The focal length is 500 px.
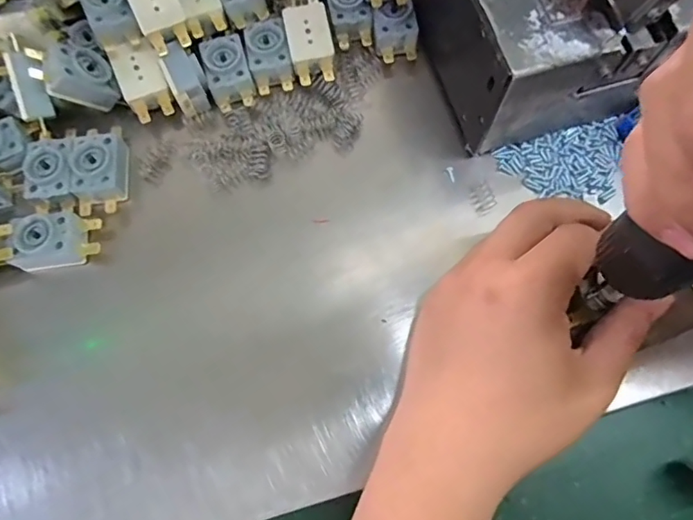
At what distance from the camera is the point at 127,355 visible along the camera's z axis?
35.6cm

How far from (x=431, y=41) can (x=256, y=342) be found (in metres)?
0.269

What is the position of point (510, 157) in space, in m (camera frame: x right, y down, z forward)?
(0.099, -0.062, 0.302)

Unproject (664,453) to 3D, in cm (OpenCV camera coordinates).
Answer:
(17.4, 10.6, 27.3)

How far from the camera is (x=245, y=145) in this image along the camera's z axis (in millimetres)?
303

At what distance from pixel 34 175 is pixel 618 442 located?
363 millimetres

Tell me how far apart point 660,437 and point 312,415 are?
264 millimetres

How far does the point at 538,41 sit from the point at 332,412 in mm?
336

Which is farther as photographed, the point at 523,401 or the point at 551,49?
the point at 551,49

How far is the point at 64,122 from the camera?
31.8 cm

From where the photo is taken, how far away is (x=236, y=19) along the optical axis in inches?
12.56

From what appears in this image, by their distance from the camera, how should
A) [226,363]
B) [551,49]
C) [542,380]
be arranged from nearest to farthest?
[542,380] → [551,49] → [226,363]

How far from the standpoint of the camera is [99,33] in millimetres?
295

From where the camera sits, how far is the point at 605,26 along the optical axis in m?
0.234

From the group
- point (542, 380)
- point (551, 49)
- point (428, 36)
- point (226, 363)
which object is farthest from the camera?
point (226, 363)

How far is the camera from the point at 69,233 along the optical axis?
27.8 cm

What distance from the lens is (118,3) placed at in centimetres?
29.8

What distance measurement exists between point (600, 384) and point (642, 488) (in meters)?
0.105

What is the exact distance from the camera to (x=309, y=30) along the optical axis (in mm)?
307

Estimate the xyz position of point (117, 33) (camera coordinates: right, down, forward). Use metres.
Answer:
(-0.138, -0.136, 0.300)

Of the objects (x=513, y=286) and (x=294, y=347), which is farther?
(x=294, y=347)

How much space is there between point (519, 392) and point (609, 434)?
11.5 cm

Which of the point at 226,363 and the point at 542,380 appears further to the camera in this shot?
the point at 226,363
